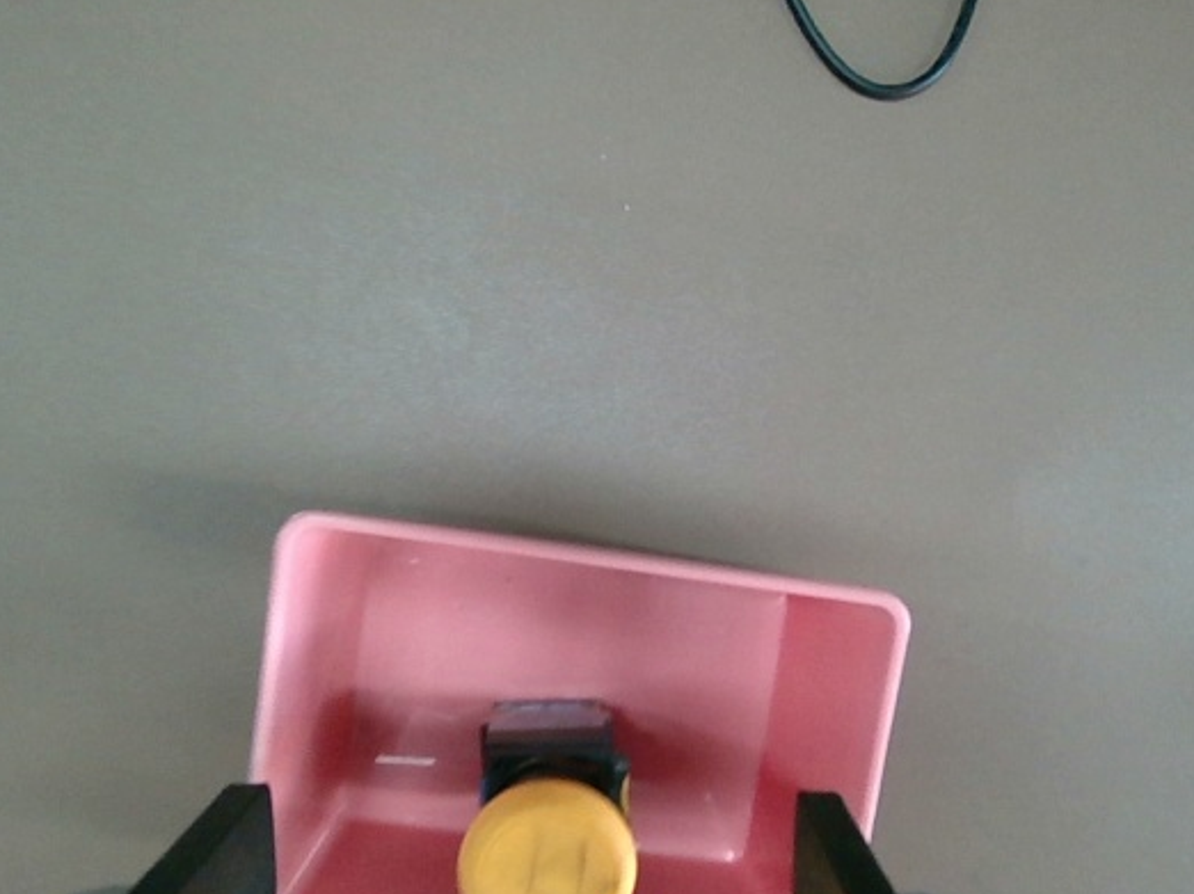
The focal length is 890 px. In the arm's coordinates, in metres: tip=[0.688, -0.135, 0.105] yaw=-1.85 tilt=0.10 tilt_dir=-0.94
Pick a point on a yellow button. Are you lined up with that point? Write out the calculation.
Yellow button: pixel (545, 863)
Going straight down, the gripper lands at: (540, 675)
Gap right in the image ≈ 0.000 m
Gap up in the image ≈ -0.023 m
Image right, in the arm's axes = (cos(yaw), sin(yaw)) = (cos(-1.85), sin(-1.85)) = (-0.276, -0.961)
Image up, in the arm's axes = (-sin(yaw), cos(yaw)) = (0.961, -0.276)
Move = gap right × image right + gap up × image up = 0.000 × (-0.276, -0.961) + (-0.023) × (0.961, -0.276) = (-0.022, 0.006) m
New position = tip + move = (0.688, -0.135) + (-0.022, 0.006) = (0.666, -0.129) m
Distance to move = √((-0.022)² + 0.006²) = 0.023 m
Lined up (within 0.02 m)? 0.023 ≥ 0.02, so no
